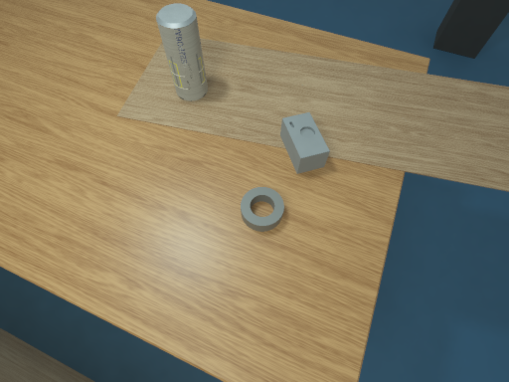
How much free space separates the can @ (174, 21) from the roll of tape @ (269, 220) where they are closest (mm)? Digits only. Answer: 198
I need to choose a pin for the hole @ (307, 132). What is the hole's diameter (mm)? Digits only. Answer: 21
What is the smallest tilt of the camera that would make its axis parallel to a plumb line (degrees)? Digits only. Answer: 29
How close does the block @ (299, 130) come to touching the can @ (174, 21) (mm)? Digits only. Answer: 147
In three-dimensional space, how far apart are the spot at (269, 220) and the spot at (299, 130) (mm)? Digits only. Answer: 137
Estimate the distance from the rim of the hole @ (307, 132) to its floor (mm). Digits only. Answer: 5
